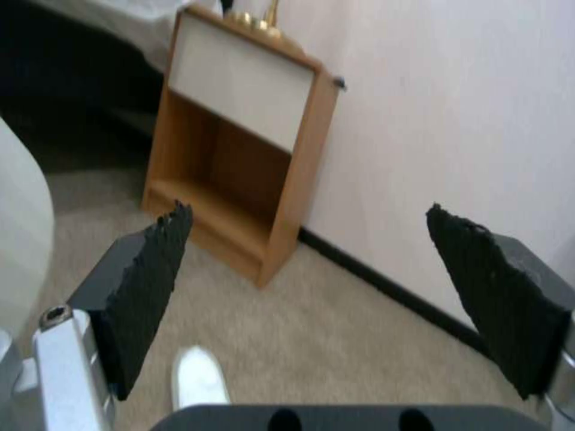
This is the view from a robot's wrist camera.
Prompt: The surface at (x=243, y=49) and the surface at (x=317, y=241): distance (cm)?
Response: 58.1 cm

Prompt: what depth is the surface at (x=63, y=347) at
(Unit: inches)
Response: 2.5 in

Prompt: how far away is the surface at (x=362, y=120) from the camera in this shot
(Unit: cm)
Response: 100.4 cm

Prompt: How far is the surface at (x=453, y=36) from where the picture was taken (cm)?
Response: 90.9 cm

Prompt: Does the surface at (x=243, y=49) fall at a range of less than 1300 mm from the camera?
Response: Yes

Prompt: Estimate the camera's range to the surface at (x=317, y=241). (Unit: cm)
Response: 107.9 cm

